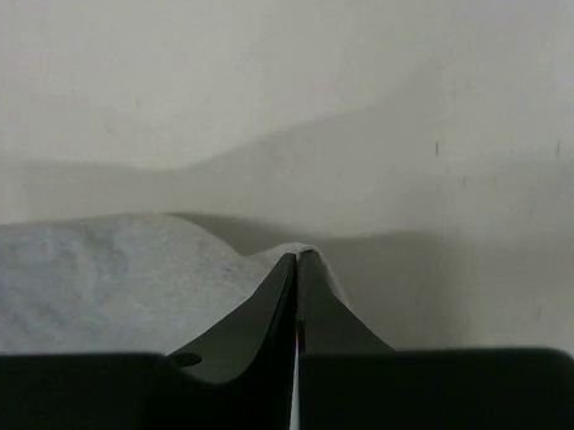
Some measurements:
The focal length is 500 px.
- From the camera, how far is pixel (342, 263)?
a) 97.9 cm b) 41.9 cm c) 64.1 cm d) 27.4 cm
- d
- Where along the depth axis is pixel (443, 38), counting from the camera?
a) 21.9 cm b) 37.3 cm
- a
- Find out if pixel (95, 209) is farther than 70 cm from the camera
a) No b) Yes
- a
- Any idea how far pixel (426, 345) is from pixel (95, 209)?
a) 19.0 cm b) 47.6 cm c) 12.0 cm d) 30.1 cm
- d
